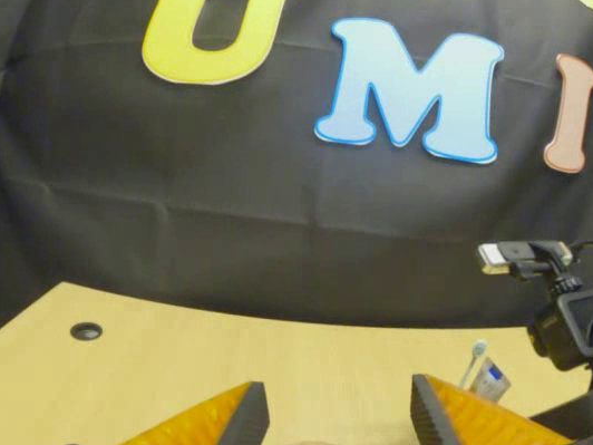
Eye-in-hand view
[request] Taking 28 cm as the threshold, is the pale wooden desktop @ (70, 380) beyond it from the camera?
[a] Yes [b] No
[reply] [a]
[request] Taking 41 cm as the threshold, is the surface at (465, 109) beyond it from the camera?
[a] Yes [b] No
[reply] [a]
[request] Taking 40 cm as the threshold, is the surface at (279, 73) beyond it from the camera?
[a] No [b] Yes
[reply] [b]
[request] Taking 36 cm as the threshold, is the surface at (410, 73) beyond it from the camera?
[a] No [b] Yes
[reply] [b]
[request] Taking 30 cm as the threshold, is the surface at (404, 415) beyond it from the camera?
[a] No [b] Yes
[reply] [b]
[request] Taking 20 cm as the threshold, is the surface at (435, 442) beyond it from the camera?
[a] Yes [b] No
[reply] [b]
